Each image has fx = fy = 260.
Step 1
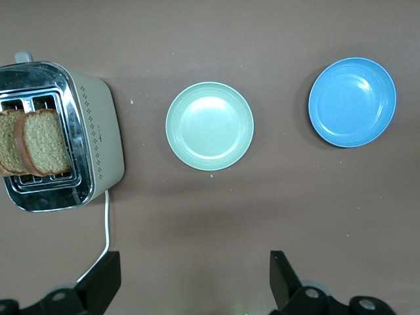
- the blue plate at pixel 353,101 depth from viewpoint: 580 millimeters
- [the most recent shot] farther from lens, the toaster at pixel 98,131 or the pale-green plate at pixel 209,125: the pale-green plate
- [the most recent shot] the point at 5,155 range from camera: 391 millimeters
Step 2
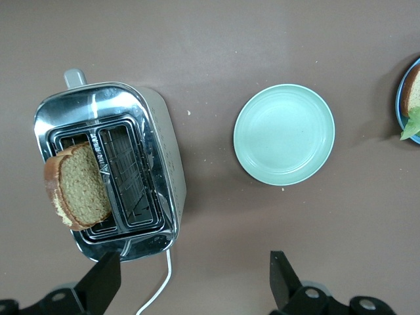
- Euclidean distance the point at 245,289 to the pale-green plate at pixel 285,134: 377 millimeters
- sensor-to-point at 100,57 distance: 471 millimeters
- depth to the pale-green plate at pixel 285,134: 511 millimeters
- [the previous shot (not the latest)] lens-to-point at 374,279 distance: 663 millimeters
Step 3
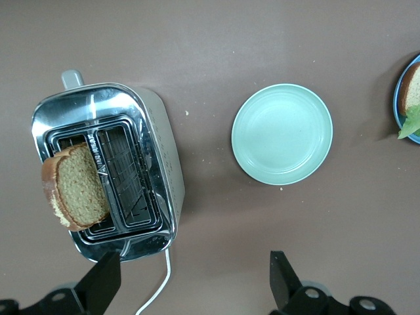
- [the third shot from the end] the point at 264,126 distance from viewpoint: 597 millimeters
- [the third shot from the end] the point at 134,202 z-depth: 628 millimeters
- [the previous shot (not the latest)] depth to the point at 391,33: 478 millimeters
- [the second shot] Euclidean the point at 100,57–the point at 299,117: 396 millimeters
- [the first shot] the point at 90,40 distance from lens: 565 millimeters
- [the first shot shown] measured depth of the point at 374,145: 605 millimeters
